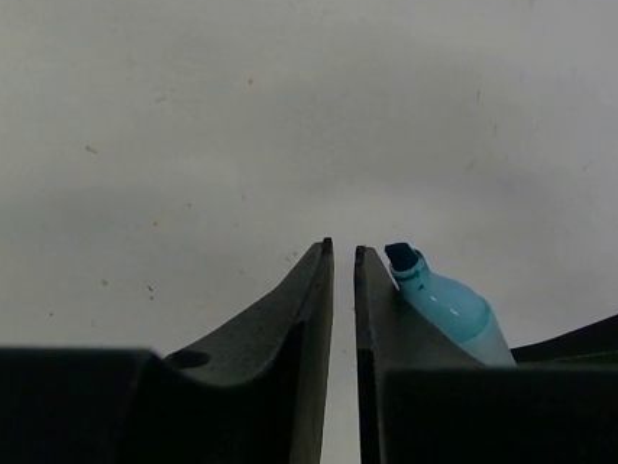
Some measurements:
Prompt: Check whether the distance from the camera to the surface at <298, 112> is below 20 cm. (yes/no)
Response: no

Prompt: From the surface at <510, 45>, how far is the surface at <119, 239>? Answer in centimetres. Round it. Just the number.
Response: 37

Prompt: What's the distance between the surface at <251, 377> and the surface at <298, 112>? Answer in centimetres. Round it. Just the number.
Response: 34

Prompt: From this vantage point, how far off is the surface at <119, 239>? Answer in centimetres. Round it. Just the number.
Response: 34

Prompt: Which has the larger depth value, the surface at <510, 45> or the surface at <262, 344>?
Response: surface at <510, 45>

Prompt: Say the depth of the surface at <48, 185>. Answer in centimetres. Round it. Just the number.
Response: 32

